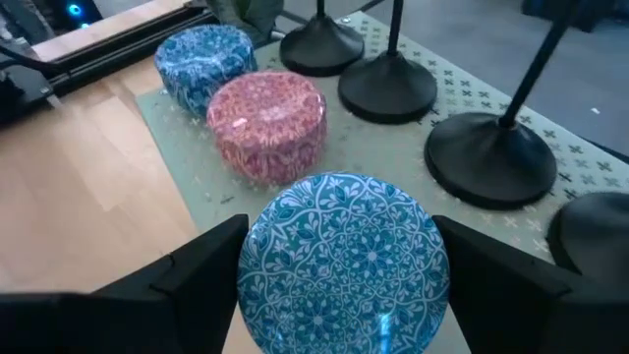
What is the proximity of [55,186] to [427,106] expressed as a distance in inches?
15.87

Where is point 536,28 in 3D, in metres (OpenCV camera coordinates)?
(1.481, -0.975, 2.099)

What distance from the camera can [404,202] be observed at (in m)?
0.090

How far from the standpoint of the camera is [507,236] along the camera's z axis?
0.154 metres

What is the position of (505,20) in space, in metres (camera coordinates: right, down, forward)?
(1.328, -1.066, 2.180)

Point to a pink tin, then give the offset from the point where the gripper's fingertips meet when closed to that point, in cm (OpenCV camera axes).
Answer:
(270, 117), offset (-3.1, -4.6, 4.5)

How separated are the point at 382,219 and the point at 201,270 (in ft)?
0.157

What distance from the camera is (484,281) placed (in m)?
0.076

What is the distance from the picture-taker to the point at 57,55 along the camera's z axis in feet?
1.694

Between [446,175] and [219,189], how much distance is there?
125 millimetres

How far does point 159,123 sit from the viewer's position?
8.51 inches

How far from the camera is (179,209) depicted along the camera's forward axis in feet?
1.100

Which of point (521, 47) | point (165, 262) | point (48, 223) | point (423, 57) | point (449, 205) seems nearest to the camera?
point (165, 262)

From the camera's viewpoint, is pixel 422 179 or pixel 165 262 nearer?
pixel 165 262

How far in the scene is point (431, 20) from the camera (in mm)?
2227

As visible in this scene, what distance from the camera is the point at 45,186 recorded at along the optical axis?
1.186 ft

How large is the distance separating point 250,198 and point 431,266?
4.36 inches

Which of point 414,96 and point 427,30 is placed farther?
point 427,30

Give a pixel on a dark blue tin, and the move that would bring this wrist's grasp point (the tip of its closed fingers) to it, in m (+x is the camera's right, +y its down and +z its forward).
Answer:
(204, 60), offset (-0.075, -0.087, 0.082)
